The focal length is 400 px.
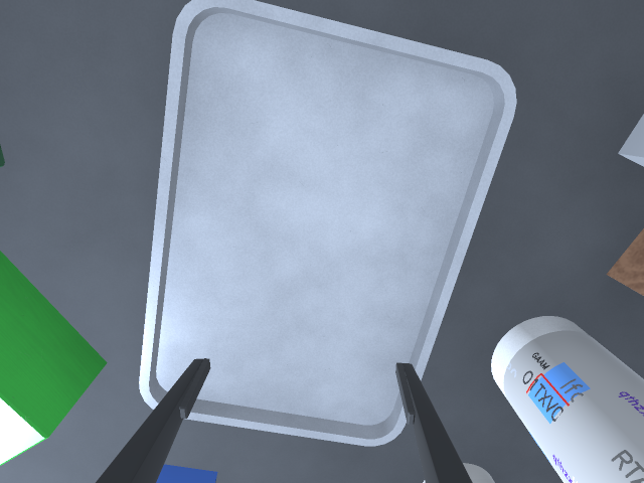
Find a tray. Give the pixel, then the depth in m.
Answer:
(311, 214), 0.190 m

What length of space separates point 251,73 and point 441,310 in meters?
0.139

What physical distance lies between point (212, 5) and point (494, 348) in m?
0.211

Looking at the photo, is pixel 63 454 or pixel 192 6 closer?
pixel 192 6

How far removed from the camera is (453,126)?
0.587ft

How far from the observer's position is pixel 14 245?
0.633 feet

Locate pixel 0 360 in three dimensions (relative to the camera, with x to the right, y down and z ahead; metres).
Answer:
(-0.131, 0.049, 0.165)

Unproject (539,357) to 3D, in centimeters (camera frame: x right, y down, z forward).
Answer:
(10.3, 5.5, 19.1)

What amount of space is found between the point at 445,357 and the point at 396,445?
0.064 meters

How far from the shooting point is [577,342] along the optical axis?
19.0 centimetres

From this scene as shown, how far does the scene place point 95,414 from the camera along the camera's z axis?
0.225 m

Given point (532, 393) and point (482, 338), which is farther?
point (482, 338)

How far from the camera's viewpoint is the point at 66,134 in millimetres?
178

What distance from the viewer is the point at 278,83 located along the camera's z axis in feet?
0.561

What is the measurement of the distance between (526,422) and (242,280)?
15.0 centimetres

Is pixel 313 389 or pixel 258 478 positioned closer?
pixel 313 389

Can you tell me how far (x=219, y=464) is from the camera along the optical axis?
0.785ft

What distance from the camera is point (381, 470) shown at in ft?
0.803
